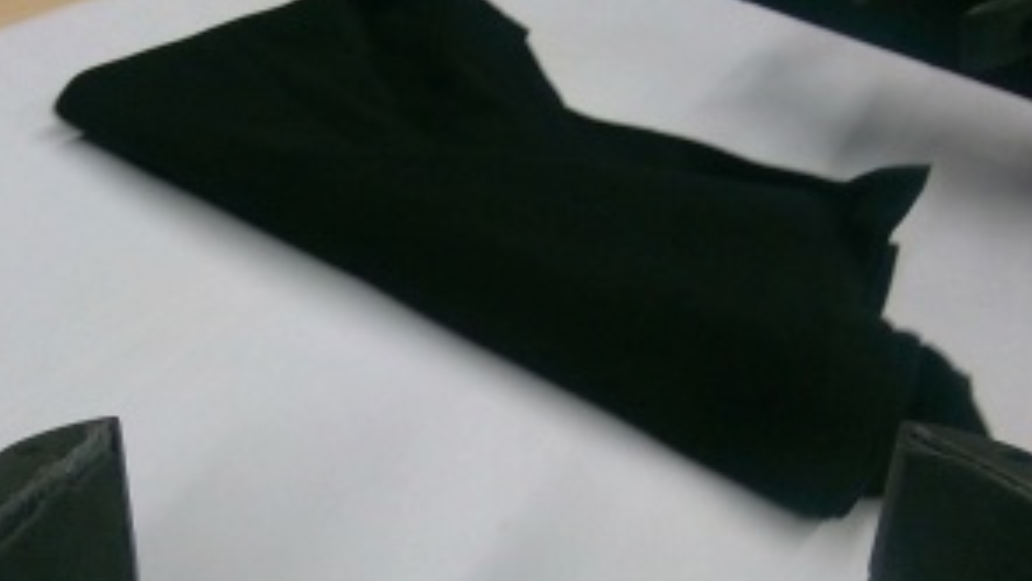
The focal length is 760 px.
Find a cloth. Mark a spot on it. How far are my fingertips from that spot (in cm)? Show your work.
Where the fingertips would meet: pixel (498, 446), depth ≈ 11.4 cm
Cloth: pixel (533, 239), depth ≈ 29.4 cm
Ahead = object depth − fingertip depth = 29.4 − 11.4 = 18.0 cm
Right of the fingertips ≈ 2.9 cm
Down from the fingertips ≈ -6.8 cm
Total distance = √(ahead² + right² + down²) = √(18.0² + 2.9² + (-6.8)²) = 19.5 cm
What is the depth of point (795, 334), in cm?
25.5
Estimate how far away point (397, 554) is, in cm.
20.5
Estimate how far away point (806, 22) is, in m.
0.501
